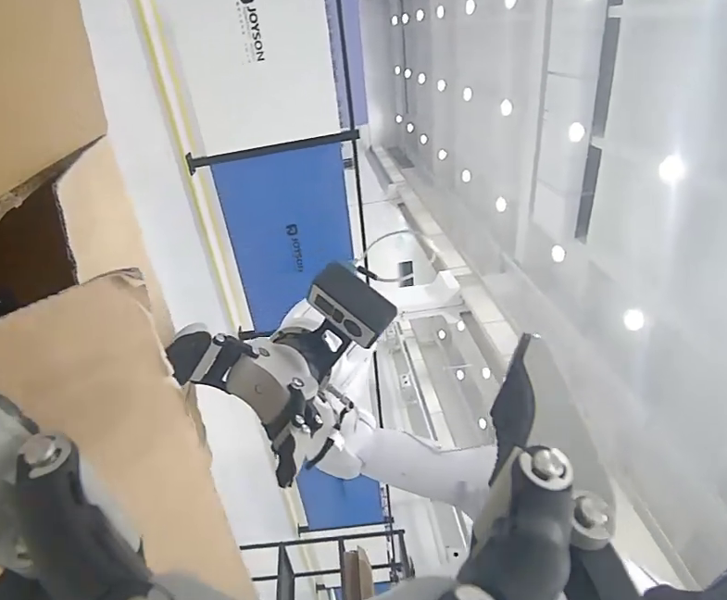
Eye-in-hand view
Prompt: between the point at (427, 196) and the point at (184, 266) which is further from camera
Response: Of the point at (427, 196) and the point at (184, 266), the one sitting further away is the point at (427, 196).

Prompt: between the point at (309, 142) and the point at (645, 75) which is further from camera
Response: Of the point at (309, 142) and the point at (645, 75), the one sitting further away is the point at (645, 75).

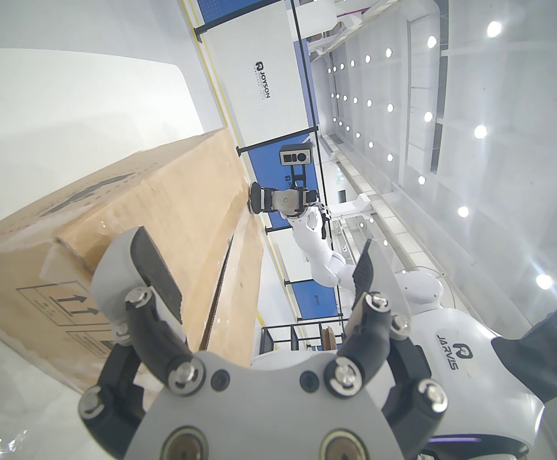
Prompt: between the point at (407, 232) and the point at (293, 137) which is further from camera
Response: Of the point at (407, 232) and the point at (293, 137), the one sitting further away is the point at (407, 232).

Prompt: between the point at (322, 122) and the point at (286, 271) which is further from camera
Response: Of the point at (322, 122) and the point at (286, 271), the one sitting further away is the point at (322, 122).

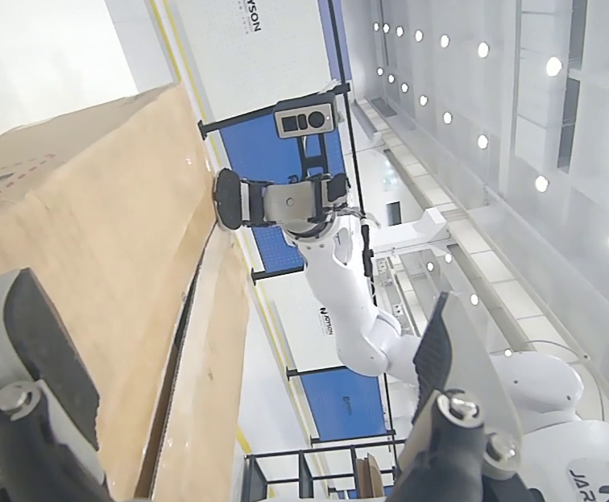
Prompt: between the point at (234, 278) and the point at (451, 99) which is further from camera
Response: Of the point at (234, 278) and the point at (451, 99), the one sitting further away is the point at (451, 99).

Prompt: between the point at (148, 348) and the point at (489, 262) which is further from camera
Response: Of the point at (148, 348) and the point at (489, 262), the one sitting further away is the point at (489, 262).

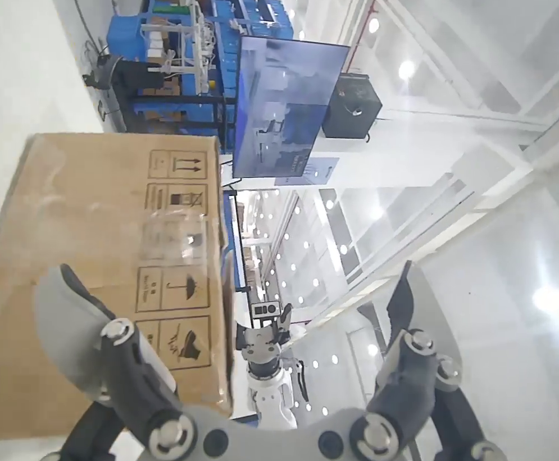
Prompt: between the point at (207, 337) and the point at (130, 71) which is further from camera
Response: Of the point at (207, 337) and the point at (130, 71), the one sitting further away is the point at (130, 71).

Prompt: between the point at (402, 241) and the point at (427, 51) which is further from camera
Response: Of the point at (402, 241) and the point at (427, 51), the one sitting further away is the point at (402, 241).

